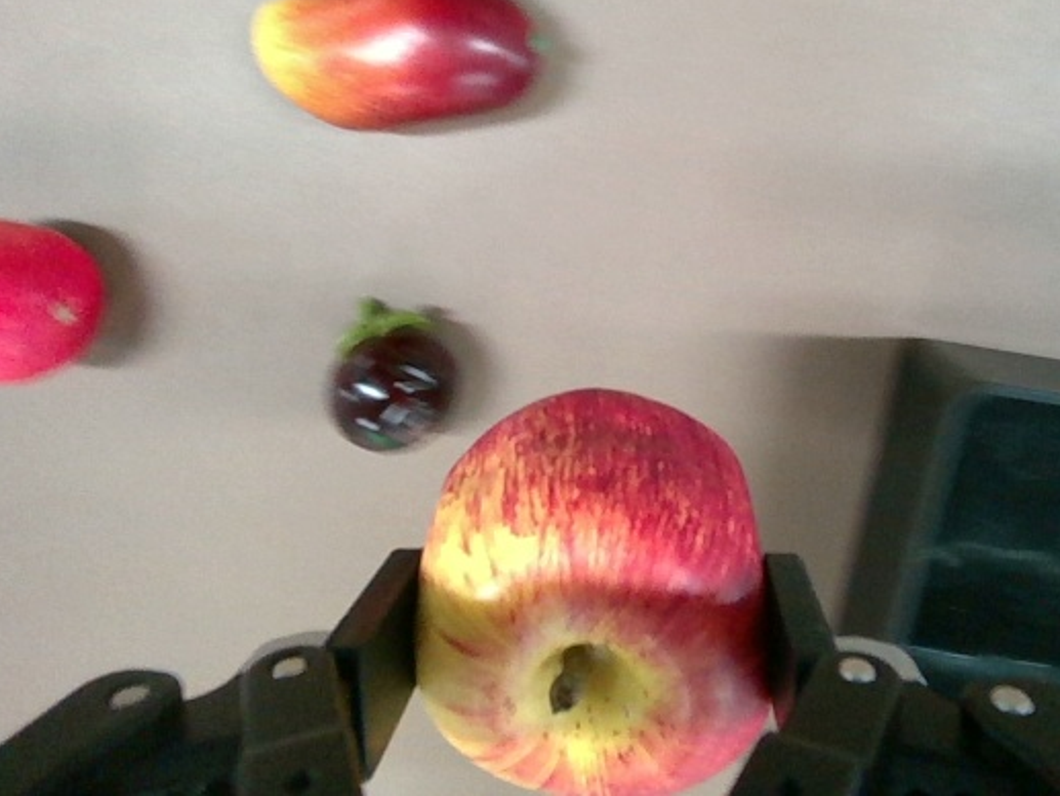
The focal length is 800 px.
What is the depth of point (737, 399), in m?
0.399
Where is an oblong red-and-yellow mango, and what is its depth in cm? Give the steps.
Location: (392, 44)
Opposite edges: (265, 74), (529, 23)
Apparent size = √((529 - 265)² + (74 - 23)²) = 269 px
Physical size ≈ 11.3 cm
Distance = focal length × physical size / apparent size = 800 × 11.3 / 269 = 33.6 cm
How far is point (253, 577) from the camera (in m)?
0.439
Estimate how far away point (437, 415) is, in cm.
36.8
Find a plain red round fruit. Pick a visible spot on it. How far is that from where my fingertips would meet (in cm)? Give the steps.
Where the fingertips would meet: at (594, 613), depth ≈ 16.4 cm
Plain red round fruit: at (33, 298), depth ≈ 35.1 cm
Forward = object depth - fingertip depth = 35.1 - 16.4 = 18.7 cm
Right of the fingertips ≈ -26.2 cm
Down from the fingertips ≈ -6.8 cm
Straight-line distance = √(forward² + right² + down²) = √(18.7² + (-26.2)² + (-6.8)²) = 32.9 cm
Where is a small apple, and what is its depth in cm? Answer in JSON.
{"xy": [591, 591], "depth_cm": 13.2}
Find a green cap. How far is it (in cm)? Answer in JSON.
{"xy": [384, 325], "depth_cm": 37.2}
